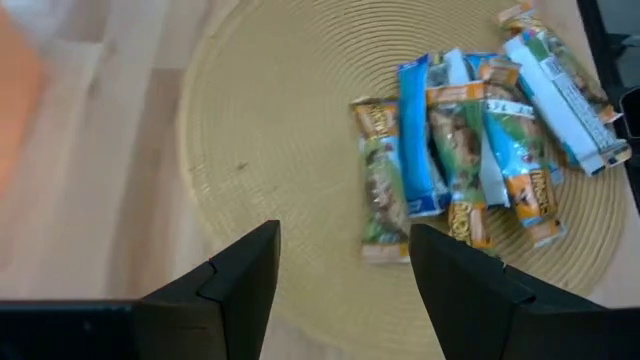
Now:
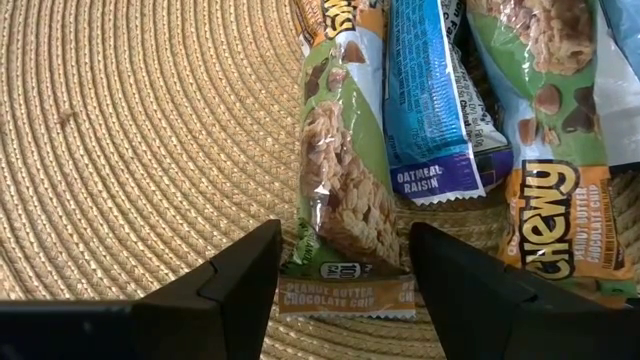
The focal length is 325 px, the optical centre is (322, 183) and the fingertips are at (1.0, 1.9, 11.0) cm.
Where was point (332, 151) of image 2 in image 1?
[382, 189]
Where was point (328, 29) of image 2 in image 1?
[375, 134]
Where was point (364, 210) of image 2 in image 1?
[397, 212]
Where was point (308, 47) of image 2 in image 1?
[364, 139]
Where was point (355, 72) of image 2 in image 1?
[390, 156]
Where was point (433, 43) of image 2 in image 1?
[420, 148]
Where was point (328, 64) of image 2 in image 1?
[378, 151]
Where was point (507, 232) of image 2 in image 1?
[448, 229]
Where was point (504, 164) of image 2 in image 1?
[447, 200]
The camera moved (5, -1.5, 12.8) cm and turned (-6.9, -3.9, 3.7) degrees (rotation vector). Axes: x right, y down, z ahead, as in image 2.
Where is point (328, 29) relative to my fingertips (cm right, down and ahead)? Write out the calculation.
Same point in image 1: (375, 134)
Lens distortion: small
With the camera's turn undone = (375, 134) rotated by (6.9, 3.9, -3.7) degrees = (395, 88)
Parallax in x = 395 - 328 = 67 px
Pixels from centre = 395 - 322 = 73 px
Depth = (focal length * move right - pixels from centre * move ahead) / parallax = (325 * 5 - 73 * 12.8) / 67 = (1625 - 934.4) / 67 = 690.6 / 67 = 10.3 cm
Right of the camera = (x - centre x) * depth / focal length = (328 - 322) * 10.3 / 325 = 0.2 cm
Down from the camera = (y - centre y) * depth / focal length = (29 - 183) * 10.3 / 325 = -4.9 cm
From the fingertips = (right, down, depth) - fingertips = (0.2, -4.9, 10.3) - (1.0, 1.9, 11.0) = (-0.8, -6.8, -0.7) cm
Would the fingertips close on that exact spot? no
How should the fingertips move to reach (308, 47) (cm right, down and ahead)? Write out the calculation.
Same point in image 1: (364, 139)
Lens distortion: small
With the camera's turn undone = (364, 139) rotated by (6.9, 3.9, -3.7) degrees = (384, 94)
Parallax in x = 384 - 308 = 76 px
Pixels from centre = 384 - 322 = 62 px
Depth = (focal length * move right - pixels from centre * move ahead) / parallax = (325 * 5 - 62 * 12.8) / 76 = (1625 - 793.6) / 76 = 831.4 / 76 = 10.9 cm
Right of the camera = (x - centre x) * depth / focal length = (308 - 322) * 10.9 / 325 = -0.5 cm
Down from the camera = (y - centre y) * depth / focal length = (47 - 183) * 10.9 / 325 = -4.6 cm
From the fingertips = (right, down, depth) - fingertips = (-0.5, -4.6, 10.9) - (1.0, 1.9, 11.0) = (-1.5, -6.5, -0.1) cm
Would the fingertips close on that exact spot? no
